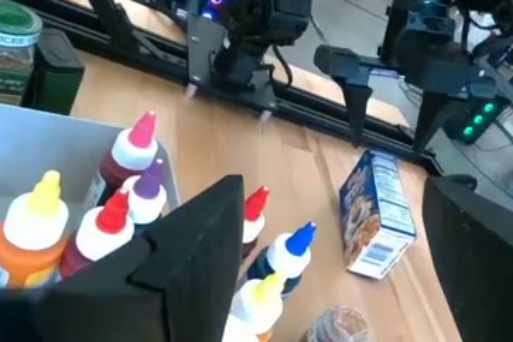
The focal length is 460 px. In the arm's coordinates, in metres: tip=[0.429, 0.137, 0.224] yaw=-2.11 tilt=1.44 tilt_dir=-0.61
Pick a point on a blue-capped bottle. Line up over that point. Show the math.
Blue-capped bottle: at (284, 257)
Where the gripper would land: below the image
Offset right in the image ≈ 0.057 m
Offset up in the image ≈ 0.134 m
Image right, in the arm's axes = (cos(yaw), sin(yaw)) = (cos(-2.11), sin(-2.11)) = (-0.513, -0.858)
Image up, in the arm's axes = (-sin(yaw), cos(yaw)) = (0.858, -0.513)
Move = offset right × image right + offset up × image up = 0.057 × (-0.513, -0.858) + 0.134 × (0.858, -0.513) = (0.086, -0.118) m
New position = tip + move = (0.429, 0.137) + (0.086, -0.118) = (0.515, 0.019) m
Distance to move = √(0.086² + (-0.118)²) = 0.146 m
Lined up before moving (within 0.02 m)? 0.146 ≥ 0.02, so no
